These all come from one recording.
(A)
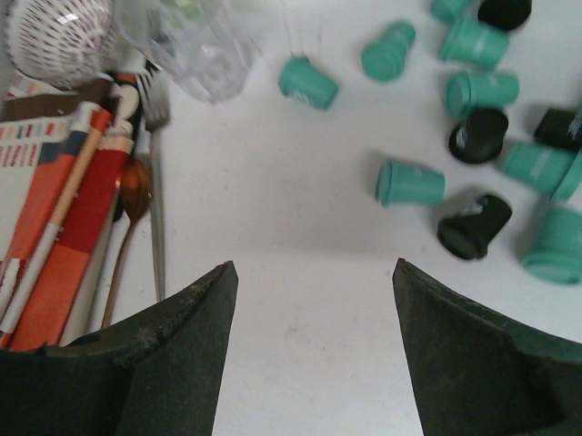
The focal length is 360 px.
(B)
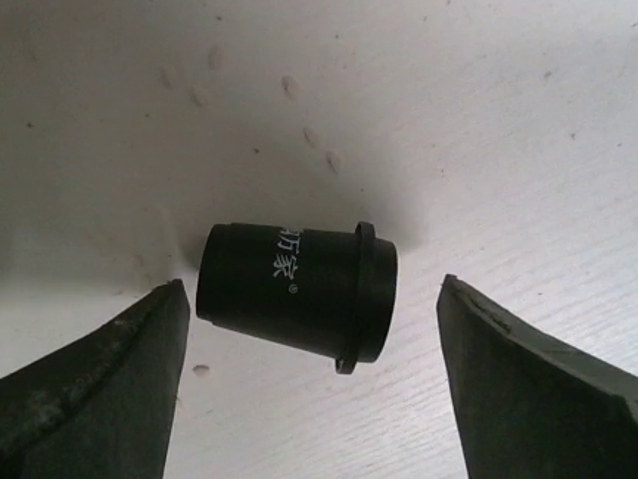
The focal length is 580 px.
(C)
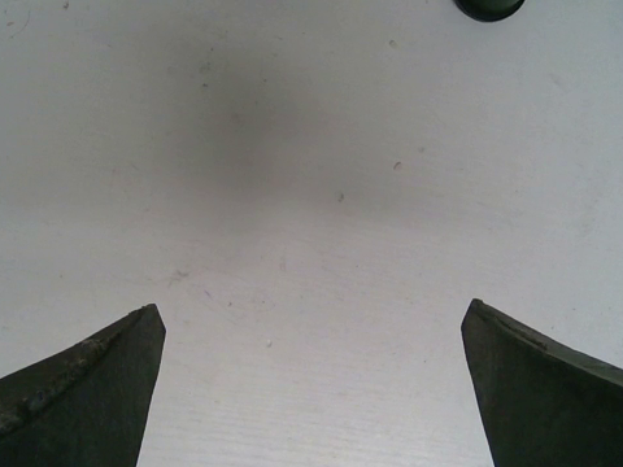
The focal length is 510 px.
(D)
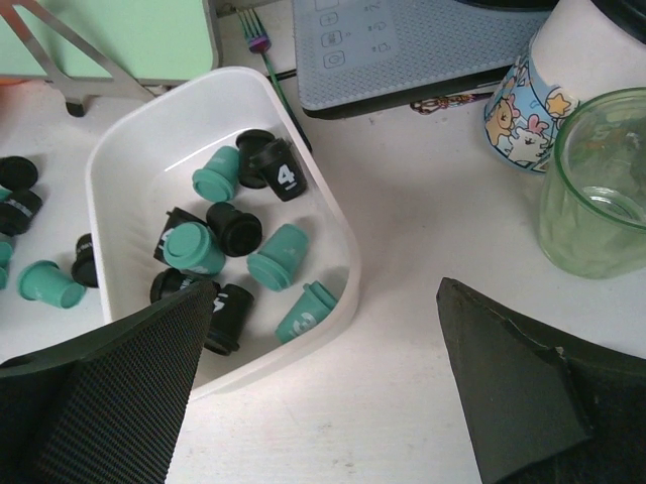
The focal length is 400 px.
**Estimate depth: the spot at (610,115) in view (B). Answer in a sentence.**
The spot at (610,115) in view (B) appears at a camera distance of 137 millimeters.

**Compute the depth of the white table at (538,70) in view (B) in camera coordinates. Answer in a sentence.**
The estimated depth of the white table at (538,70) in view (B) from the camera is 130 millimeters.

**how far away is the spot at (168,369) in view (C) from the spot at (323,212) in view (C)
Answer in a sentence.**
The distance from the spot at (323,212) in view (C) to the spot at (168,369) in view (C) is 104 millimeters.

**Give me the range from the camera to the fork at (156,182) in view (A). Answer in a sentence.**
The depth at the fork at (156,182) in view (A) is 319 millimeters.

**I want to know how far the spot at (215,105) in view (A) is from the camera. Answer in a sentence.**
Judging by eye, the spot at (215,105) in view (A) is 329 millimeters from the camera.

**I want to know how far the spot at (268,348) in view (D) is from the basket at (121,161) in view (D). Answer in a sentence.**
A straight line from the spot at (268,348) in view (D) to the basket at (121,161) in view (D) would be 208 millimeters long.

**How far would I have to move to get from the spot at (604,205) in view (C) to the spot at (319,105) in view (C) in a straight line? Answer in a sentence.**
Measured in 3D, the distance from the spot at (604,205) in view (C) to the spot at (319,105) in view (C) is 155 millimeters.

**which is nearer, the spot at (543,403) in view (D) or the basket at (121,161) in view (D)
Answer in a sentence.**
Of the spot at (543,403) in view (D) and the basket at (121,161) in view (D), the camera is closer to the spot at (543,403) in view (D).

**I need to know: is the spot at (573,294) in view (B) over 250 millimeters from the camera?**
No

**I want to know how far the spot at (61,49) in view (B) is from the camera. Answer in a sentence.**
The camera's distance to the spot at (61,49) in view (B) comes out to 111 millimeters.

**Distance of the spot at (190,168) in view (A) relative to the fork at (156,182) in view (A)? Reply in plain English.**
Straight-line distance, the fork at (156,182) in view (A) to the spot at (190,168) in view (A): 33 millimeters.

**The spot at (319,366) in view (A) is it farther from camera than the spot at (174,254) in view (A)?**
No

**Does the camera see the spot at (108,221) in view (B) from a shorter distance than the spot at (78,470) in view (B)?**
No

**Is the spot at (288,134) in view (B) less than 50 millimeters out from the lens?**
No

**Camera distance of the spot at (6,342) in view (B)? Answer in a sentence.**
The z-distance from the camera to the spot at (6,342) in view (B) is 134 millimeters.

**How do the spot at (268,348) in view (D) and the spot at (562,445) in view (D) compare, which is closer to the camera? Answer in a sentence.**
Comparing the spot at (268,348) in view (D) and the spot at (562,445) in view (D), the smaller distance from the camera belongs to the spot at (562,445) in view (D).

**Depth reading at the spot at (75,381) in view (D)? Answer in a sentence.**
The distance between the lens and the spot at (75,381) in view (D) is 70 millimeters.

